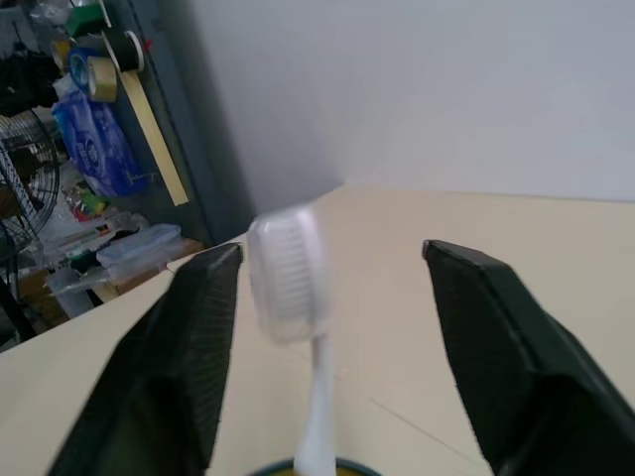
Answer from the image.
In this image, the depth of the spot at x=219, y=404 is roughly 0.076 meters.
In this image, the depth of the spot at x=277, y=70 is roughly 0.798 meters.
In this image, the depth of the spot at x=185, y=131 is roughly 0.897 meters.
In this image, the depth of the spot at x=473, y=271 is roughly 0.073 meters.
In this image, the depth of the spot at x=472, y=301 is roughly 0.073 meters.
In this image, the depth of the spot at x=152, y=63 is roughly 0.835 meters.
